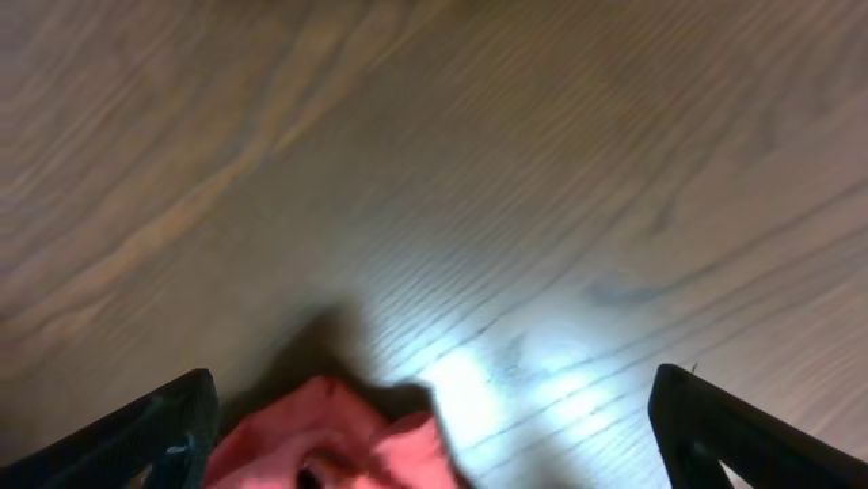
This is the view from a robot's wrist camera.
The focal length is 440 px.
(1) Which gripper-frame move puts the fingers right at the red cloth at [320, 433]? I need it in centimeters.
Solution: The move is 6.7 cm left, 14.6 cm down and 12.3 cm forward.
